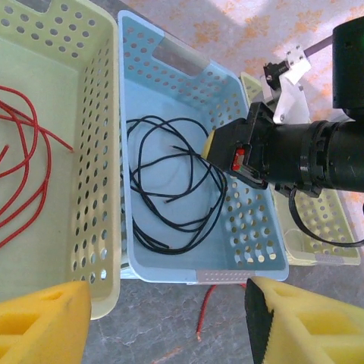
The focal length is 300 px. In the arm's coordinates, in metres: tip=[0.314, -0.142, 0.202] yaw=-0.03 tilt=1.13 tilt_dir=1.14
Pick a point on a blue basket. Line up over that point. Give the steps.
Blue basket: at (259, 235)
Where the gripper would land: (10, 330)
Offset right in the image: about 0.242 m
Offset up in the image: about 0.112 m
Image right, in the arm's axes = (cos(yaw), sin(yaw)) = (cos(-0.03), sin(-0.03)) = (1.000, -0.030)
Image up, in the arm's axes = (-sin(yaw), cos(yaw)) = (0.030, 1.000)
Move = offset right * image right + offset up * image up = 0.242 * (1.000, -0.030) + 0.112 * (0.030, 1.000) = (0.245, 0.105) m
New position = tip + move = (0.314, -0.142) + (0.245, 0.105) = (0.559, -0.037) m
Distance to move = sqrt(0.245^2 + 0.105^2) = 0.267 m
Lined up to begin with (within 0.02 m)? 0.267 >= 0.02, so no
